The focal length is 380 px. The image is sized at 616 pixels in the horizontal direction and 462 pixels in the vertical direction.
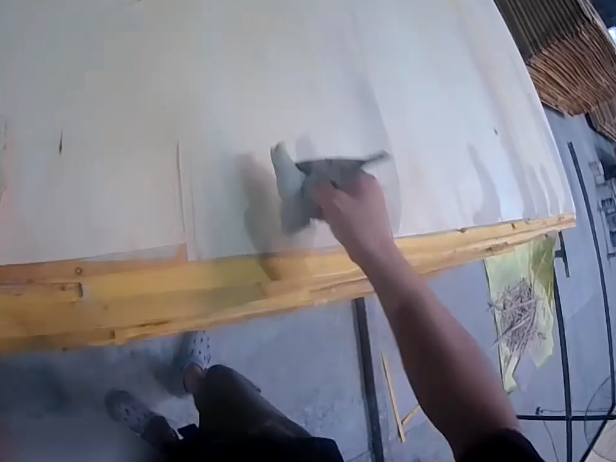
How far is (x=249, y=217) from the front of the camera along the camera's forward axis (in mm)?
485

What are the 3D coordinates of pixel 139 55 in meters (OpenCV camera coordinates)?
(-0.244, -0.238, 0.447)

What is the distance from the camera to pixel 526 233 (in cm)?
84.3

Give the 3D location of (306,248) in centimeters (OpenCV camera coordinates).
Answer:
(-0.3, 2.4, 51.6)

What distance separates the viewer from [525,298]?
2.507m

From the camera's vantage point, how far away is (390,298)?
1.281 feet

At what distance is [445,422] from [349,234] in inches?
9.45

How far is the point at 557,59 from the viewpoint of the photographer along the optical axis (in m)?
2.588

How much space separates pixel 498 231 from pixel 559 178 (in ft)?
1.580

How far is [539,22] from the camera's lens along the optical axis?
2305mm

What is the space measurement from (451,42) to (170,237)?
0.876 m

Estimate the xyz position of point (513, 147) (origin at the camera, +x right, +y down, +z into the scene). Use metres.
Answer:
(0.556, -0.223, 0.894)

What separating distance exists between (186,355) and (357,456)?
3.109 feet

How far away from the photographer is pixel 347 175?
17.08 inches

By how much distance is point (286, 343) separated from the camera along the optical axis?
1.565 metres

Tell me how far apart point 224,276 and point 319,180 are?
16.8 cm

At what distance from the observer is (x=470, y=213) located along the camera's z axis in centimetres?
71.5

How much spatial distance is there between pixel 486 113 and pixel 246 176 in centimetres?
68.9
